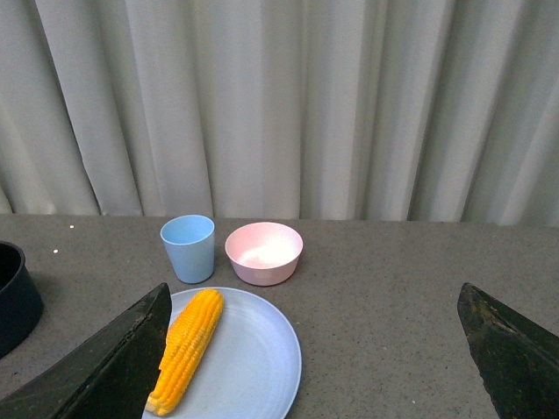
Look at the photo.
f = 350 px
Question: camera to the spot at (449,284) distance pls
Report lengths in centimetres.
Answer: 52.0

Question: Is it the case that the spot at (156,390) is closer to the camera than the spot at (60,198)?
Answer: yes

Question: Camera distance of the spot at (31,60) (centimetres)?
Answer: 54.6

